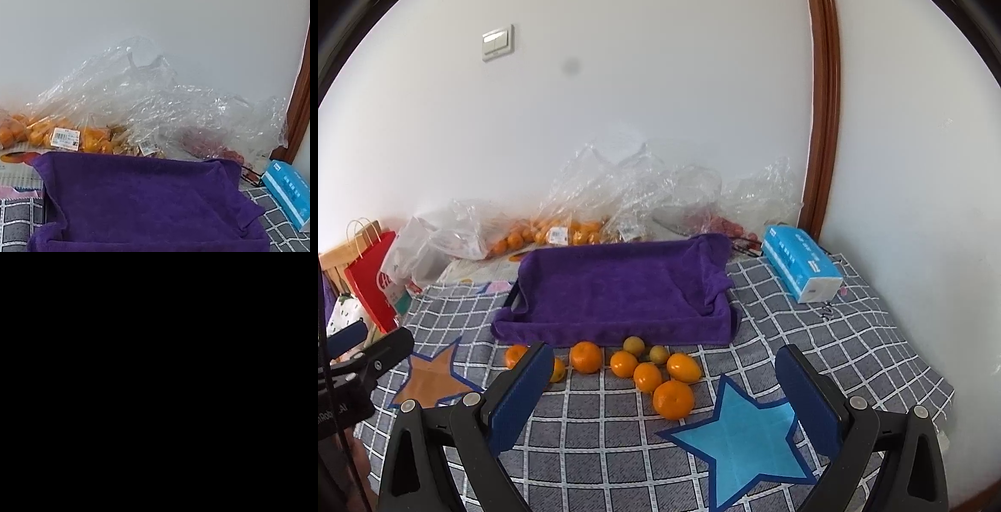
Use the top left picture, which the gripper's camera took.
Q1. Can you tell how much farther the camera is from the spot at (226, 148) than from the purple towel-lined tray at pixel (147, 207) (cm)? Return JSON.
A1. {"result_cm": 23.5}

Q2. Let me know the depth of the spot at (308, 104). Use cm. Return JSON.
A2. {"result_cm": 74.9}

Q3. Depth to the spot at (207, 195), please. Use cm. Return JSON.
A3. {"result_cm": 49.4}

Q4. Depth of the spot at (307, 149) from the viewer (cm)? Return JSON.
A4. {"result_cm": 75.8}

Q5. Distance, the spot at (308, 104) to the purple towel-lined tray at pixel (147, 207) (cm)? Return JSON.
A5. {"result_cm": 61.3}

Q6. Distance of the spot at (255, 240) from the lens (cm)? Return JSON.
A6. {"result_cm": 36.5}

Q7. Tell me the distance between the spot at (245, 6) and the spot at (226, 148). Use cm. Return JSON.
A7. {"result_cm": 35.9}

